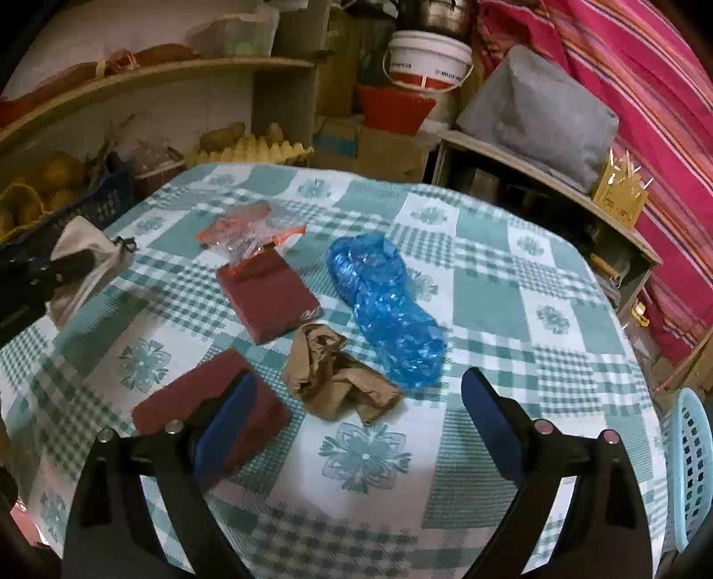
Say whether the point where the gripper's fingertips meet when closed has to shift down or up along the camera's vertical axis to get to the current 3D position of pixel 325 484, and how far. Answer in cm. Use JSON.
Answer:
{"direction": "down", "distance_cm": 6.2}

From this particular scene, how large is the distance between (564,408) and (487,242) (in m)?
0.231

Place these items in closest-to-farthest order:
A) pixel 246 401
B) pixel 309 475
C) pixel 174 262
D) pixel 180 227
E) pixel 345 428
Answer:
pixel 246 401 < pixel 309 475 < pixel 345 428 < pixel 174 262 < pixel 180 227

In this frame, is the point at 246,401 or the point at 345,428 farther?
the point at 345,428

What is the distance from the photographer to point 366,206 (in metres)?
0.339

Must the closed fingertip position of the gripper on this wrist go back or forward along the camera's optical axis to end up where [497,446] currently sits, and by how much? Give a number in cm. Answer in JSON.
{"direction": "back", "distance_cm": 5.5}

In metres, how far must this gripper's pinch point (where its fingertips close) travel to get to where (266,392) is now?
0.056

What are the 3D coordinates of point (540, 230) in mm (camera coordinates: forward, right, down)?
(372, 302, -102)

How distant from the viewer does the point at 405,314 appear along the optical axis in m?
0.179

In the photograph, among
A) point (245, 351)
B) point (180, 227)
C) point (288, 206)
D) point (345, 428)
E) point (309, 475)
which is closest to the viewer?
point (309, 475)

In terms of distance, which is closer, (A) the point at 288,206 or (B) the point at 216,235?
(B) the point at 216,235

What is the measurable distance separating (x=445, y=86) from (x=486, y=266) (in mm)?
766

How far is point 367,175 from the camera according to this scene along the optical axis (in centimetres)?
67.9

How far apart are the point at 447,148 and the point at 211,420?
2.593ft

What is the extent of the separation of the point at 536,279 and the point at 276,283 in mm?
289

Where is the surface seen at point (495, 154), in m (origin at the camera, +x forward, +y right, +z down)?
(0.579, 0.357, -0.357)

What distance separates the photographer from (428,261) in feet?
0.890

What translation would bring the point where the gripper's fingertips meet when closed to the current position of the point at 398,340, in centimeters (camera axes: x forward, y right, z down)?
(3.3, 2.4, -0.8)

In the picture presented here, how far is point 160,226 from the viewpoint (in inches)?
10.34

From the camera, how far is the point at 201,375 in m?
0.137

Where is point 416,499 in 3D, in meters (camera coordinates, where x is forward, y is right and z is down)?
(0.112, 0.031, 0.110)

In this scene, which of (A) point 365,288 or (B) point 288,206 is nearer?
(A) point 365,288

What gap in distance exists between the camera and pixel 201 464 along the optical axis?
0.191 ft

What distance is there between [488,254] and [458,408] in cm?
21.1

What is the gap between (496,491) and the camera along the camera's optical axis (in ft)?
0.371

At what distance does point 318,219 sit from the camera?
305mm

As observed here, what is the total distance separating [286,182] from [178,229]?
166mm
